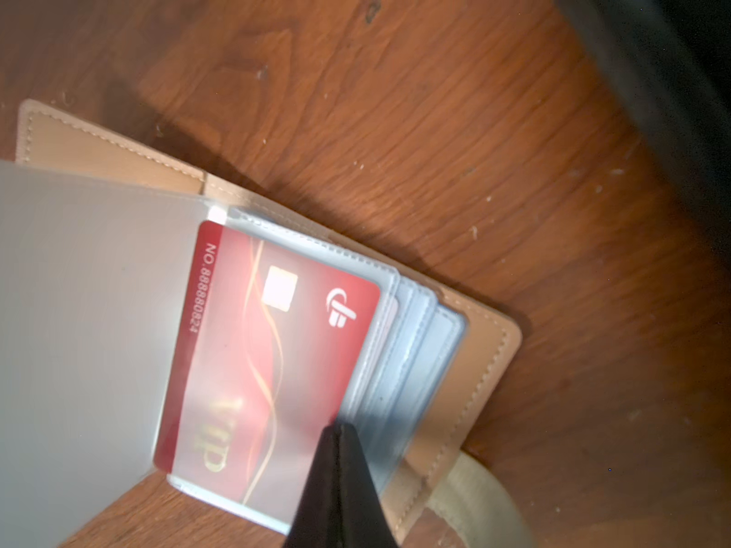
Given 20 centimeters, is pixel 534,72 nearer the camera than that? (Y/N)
Y.
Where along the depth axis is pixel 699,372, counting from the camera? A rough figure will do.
About 8 centimeters.
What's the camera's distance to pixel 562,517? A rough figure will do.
About 10 centimeters.
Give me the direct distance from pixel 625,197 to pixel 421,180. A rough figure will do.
About 5 centimeters.
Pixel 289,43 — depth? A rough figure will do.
About 9 centimeters.
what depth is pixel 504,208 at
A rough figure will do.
About 8 centimeters.
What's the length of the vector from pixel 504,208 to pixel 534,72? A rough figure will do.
About 3 centimeters.
